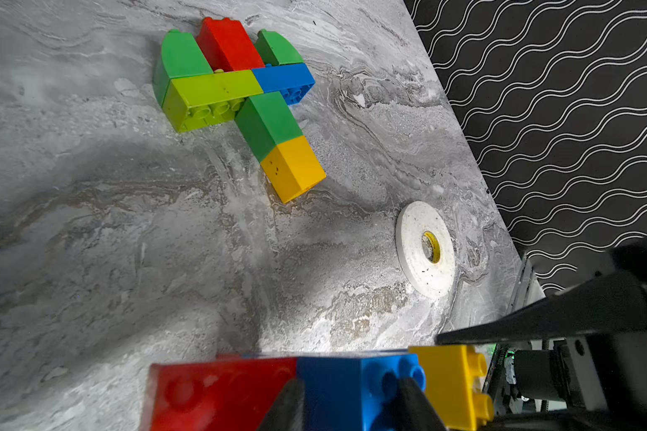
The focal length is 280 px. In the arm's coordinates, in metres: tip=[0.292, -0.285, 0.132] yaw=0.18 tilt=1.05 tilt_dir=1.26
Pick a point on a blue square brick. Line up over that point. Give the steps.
Blue square brick: pixel (348, 416)
Where the gripper would land: (352, 396)
Gap right in the image ≈ -0.007 m
Gap up in the image ≈ -0.005 m
Image right, in the arm's axes = (cos(yaw), sin(yaw)) = (cos(0.18), sin(0.18)) = (0.984, 0.179)
Image up, in the arm's axes = (-sin(yaw), cos(yaw)) = (-0.179, 0.984)
Move = gap right × image right + gap up × image up = -0.007 × (0.984, 0.179) + (-0.005) × (-0.179, 0.984) = (-0.006, -0.006) m
Goal = tip + move = (0.292, -0.285) + (-0.006, -0.006) = (0.286, -0.291) m
Length of the move = √((-0.006)² + (-0.006)²) = 0.008 m
Lined up before moving (within 0.02 m)? 0.008 < 0.02, so yes
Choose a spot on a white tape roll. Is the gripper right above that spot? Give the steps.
White tape roll: pixel (426, 249)
Where the gripper would land: (352, 396)
Gap right in the image ≈ 0.234 m
Gap up in the image ≈ 0.141 m
Image right, in the arm's axes = (cos(yaw), sin(yaw)) = (cos(0.18), sin(0.18)) = (0.984, 0.179)
Image up, in the arm's axes = (-sin(yaw), cos(yaw)) = (-0.179, 0.984)
Move = gap right × image right + gap up × image up = 0.234 × (0.984, 0.179) + 0.141 × (-0.179, 0.984) = (0.205, 0.181) m
Goal = tip + move = (0.292, -0.285) + (0.205, 0.181) = (0.497, -0.104) m
Length of the move = √(0.205² + 0.181²) = 0.273 m
Lined up (within 0.02 m)? 0.273 ≥ 0.02, so no
